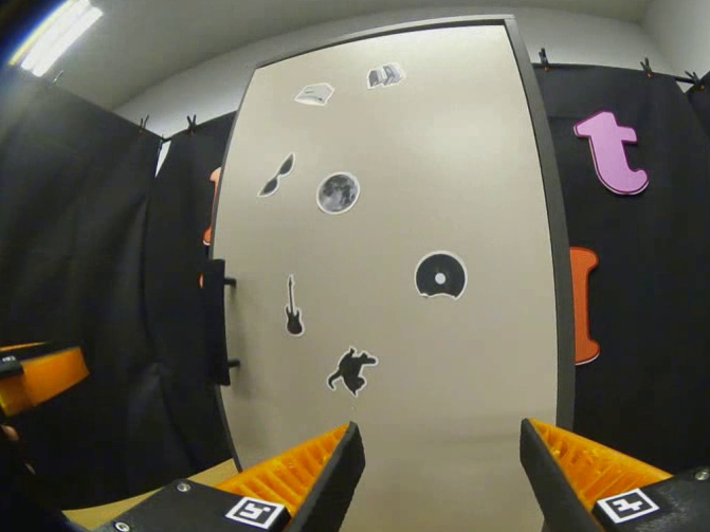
What's nearer the camera in this picture, the spot at pixel 666,491 or the spot at pixel 630,299?
The spot at pixel 666,491.
Work out how much farther the spot at pixel 644,365 lies from the camera than the spot at pixel 600,485 does.
45.0 cm.
how far away is the spot at pixel 666,491 from the spot at pixel 630,299
71.7 cm.
Does the spot at pixel 688,450 appear closer to the camera than the spot at pixel 542,40 in this picture?
Yes.
